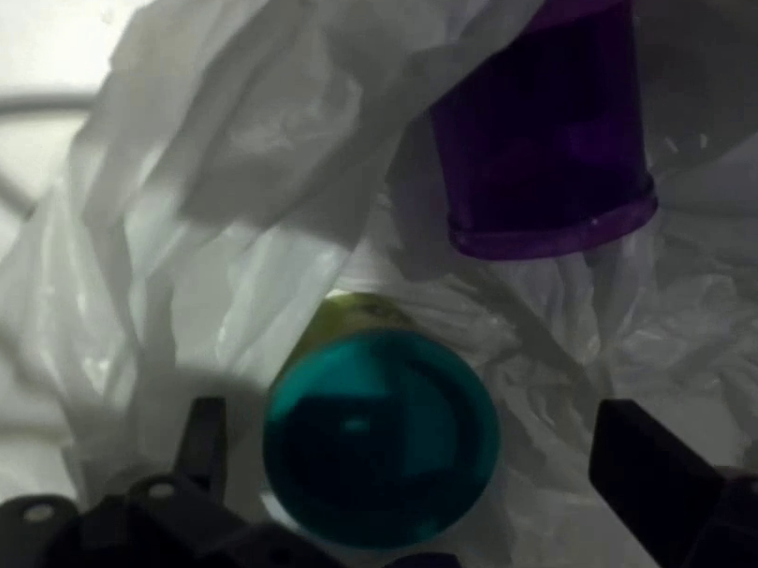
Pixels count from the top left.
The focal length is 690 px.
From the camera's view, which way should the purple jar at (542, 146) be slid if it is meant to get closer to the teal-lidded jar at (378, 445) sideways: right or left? left
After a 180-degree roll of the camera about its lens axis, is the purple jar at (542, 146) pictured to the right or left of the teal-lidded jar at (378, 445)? left
